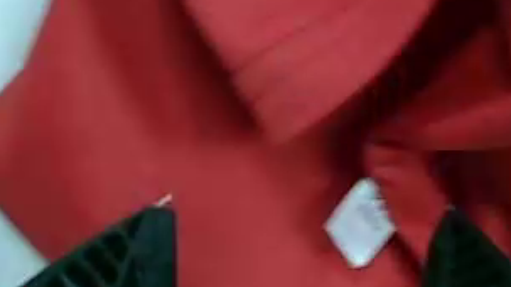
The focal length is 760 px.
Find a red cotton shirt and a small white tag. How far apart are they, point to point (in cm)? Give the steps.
Red cotton shirt: at (311, 5), depth: about 20.2 cm
Small white tag: at (360, 228), depth: about 21.5 cm
Difference in the image plane: about 6.3 cm
Depth difference = 21.5 - 20.2 = 1.3 cm
Distance = sqrt(difference in the image plane^2 + depth difference^2) = sqrt(6.3^2 + 1.3^2) = 6.4 cm
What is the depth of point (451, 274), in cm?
11.0
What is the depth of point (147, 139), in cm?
22.0
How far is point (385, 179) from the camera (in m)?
0.21
